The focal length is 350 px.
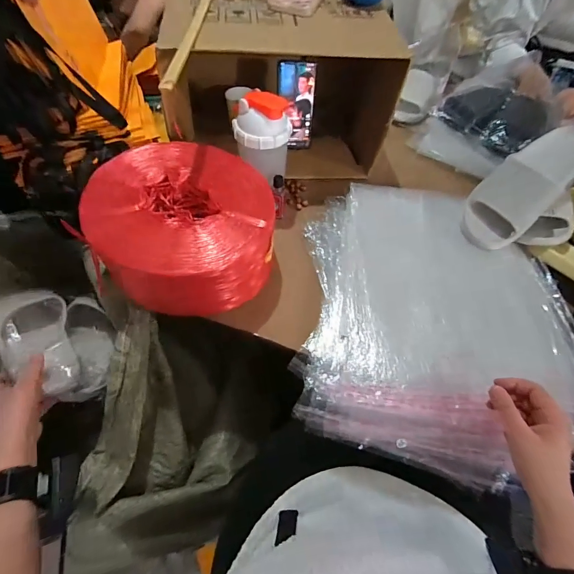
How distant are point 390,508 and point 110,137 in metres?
0.743

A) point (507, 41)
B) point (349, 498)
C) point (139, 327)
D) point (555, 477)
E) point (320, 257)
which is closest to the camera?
point (555, 477)

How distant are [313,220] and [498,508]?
53.7cm

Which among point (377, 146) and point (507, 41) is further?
point (507, 41)

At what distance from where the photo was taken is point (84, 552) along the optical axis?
0.500 metres

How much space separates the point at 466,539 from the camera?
0.445 m

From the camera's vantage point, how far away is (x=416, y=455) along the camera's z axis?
488mm

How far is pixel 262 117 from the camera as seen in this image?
0.569 meters

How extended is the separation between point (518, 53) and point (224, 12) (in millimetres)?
1110

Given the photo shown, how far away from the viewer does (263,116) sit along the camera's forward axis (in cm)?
56.2

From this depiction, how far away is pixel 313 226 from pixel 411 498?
47.3cm

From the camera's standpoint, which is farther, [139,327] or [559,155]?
[559,155]

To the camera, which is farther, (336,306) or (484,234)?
(484,234)

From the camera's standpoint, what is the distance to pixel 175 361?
0.699 meters

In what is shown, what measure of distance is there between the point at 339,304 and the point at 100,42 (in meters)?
0.743

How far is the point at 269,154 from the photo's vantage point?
0.635 metres

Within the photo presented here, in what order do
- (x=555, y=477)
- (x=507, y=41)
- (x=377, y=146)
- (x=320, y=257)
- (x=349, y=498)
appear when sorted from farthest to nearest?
1. (x=507, y=41)
2. (x=377, y=146)
3. (x=320, y=257)
4. (x=349, y=498)
5. (x=555, y=477)

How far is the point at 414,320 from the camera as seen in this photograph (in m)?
0.542

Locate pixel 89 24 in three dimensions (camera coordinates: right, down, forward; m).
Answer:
(-0.400, -0.529, 0.702)

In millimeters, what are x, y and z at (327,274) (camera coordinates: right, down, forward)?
(71, -22, 604)

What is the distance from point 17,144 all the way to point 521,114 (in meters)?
1.043

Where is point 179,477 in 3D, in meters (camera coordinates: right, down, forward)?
(-0.193, 0.342, 0.624)

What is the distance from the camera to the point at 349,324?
1.718 ft
